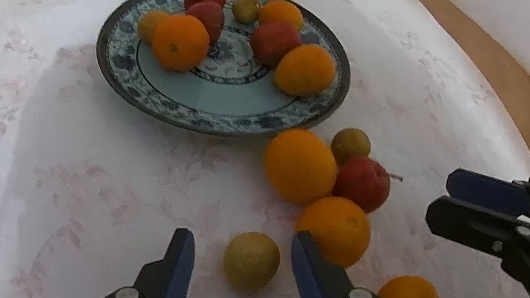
Estimate how far from the lens the red apple is.
=> 140 millimetres
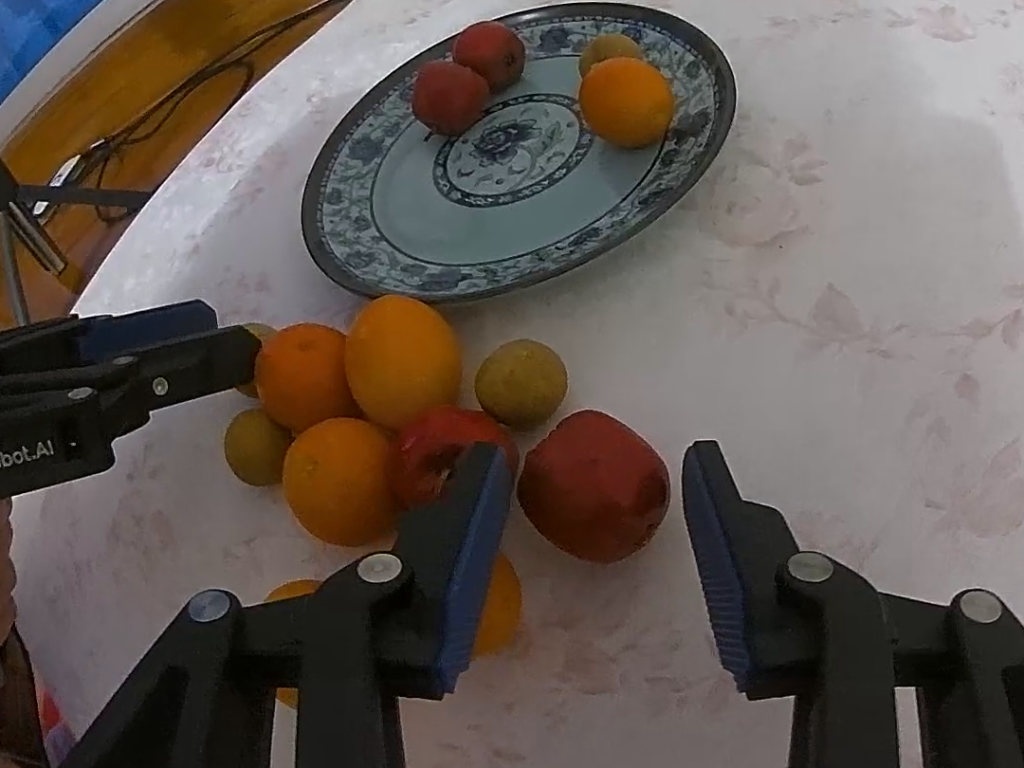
Estimate how far from the lens the blue patterned plate is.
=> 176 millimetres
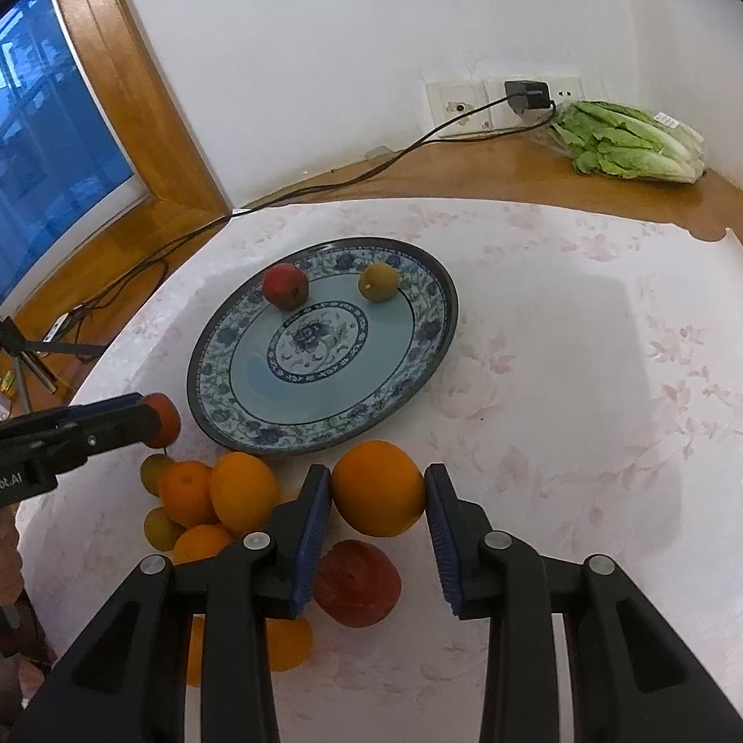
Estimate how far from the lens the small yellow-green fruit is.
=> 207 millimetres
